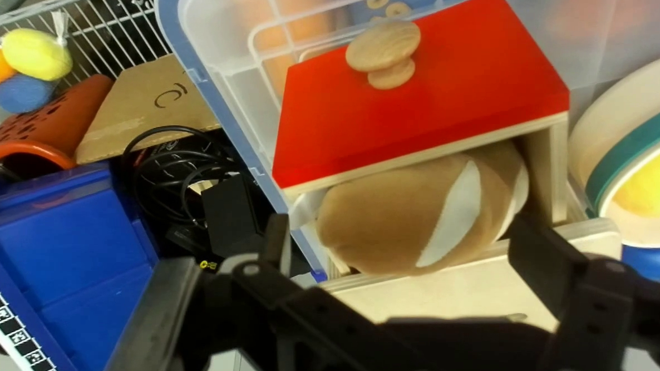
### Tell me if pixel (526, 204) is nearer to the camera than 0.37m.
(1) No (2) Yes
(2) Yes

### Estimate depth: pixel (604, 362).
(1) 0.103m (2) 0.153m (3) 0.226m (4) 0.070m
(4) 0.070m

### If you measured from the camera, would the chest drawer at (447, 97) or pixel (606, 146) be closer?
(1) pixel (606, 146) (2) the chest drawer at (447, 97)
(2) the chest drawer at (447, 97)

### Depth to pixel (25, 307), please.
(1) 0.882m (2) 1.915m (3) 0.406m (4) 0.187m
(3) 0.406m

### How far does pixel (106, 36) lie from the point of view of this shot?
(1) 1.309m (2) 0.611m (3) 0.285m
(2) 0.611m

### What is the depth value of pixel (79, 62)?
(1) 0.383m (2) 0.230m (3) 0.138m (4) 0.638m
(4) 0.638m

### Pixel (74, 77) — depth?
(1) 1.125m (2) 0.219m (3) 0.378m (4) 0.652m
(4) 0.652m

